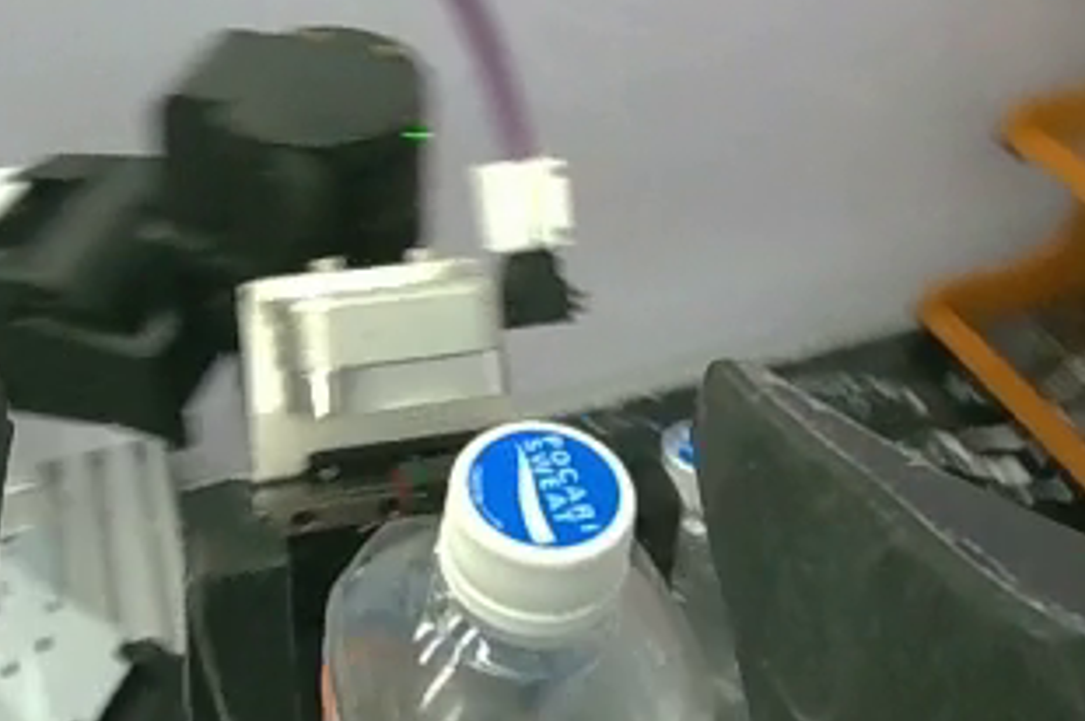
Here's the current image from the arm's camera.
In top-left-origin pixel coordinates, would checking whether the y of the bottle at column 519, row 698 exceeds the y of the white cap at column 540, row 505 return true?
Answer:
yes
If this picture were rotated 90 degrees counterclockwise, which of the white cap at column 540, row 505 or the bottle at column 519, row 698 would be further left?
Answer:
the white cap
